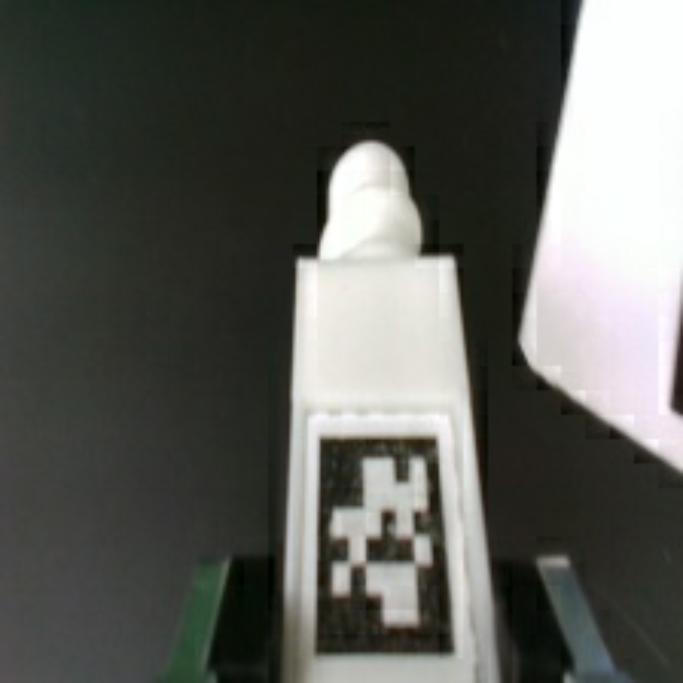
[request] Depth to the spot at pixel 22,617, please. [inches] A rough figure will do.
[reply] 6 inches
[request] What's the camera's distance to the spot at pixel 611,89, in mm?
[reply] 202 millimetres
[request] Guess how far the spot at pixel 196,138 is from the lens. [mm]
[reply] 199 millimetres
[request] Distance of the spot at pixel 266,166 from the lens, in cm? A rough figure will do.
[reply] 20 centimetres
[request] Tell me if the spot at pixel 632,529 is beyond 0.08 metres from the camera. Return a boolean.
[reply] true
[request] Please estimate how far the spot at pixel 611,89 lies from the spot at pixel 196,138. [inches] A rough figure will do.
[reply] 7 inches
